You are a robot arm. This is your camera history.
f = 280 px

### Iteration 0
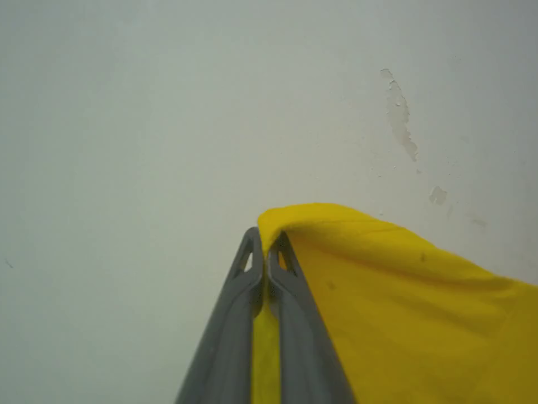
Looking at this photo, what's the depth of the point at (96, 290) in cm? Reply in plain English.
That's 28.9 cm.
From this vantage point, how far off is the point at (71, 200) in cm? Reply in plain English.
The depth is 27.8 cm.
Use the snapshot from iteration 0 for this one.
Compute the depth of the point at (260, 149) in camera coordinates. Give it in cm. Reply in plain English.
It's roughly 32.3 cm from the lens.

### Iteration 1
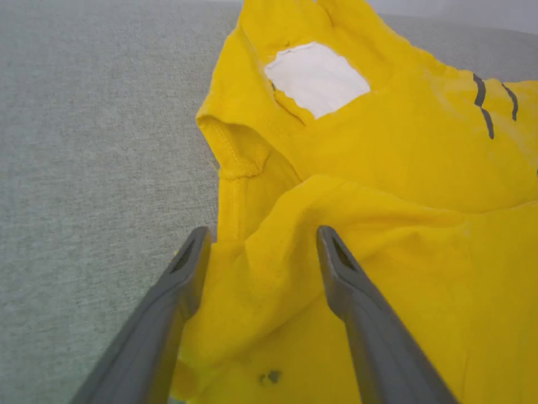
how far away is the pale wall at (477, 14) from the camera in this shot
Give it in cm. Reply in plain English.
Approximately 47.7 cm.
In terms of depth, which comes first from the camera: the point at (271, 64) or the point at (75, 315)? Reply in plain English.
The point at (75, 315), by the look of it.
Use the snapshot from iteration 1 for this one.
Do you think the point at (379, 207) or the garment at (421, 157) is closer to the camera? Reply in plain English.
The closer one is the point at (379, 207).
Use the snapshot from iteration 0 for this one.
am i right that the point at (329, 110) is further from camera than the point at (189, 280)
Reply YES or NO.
YES
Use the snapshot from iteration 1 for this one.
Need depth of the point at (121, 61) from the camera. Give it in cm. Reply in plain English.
Depth: 17.6 cm.
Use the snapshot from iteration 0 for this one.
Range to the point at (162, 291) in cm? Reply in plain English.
29.3 cm.
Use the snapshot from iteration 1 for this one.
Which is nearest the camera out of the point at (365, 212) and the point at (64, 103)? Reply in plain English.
It's the point at (365, 212).
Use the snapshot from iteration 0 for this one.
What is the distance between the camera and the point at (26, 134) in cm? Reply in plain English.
27.6 cm, roughly.
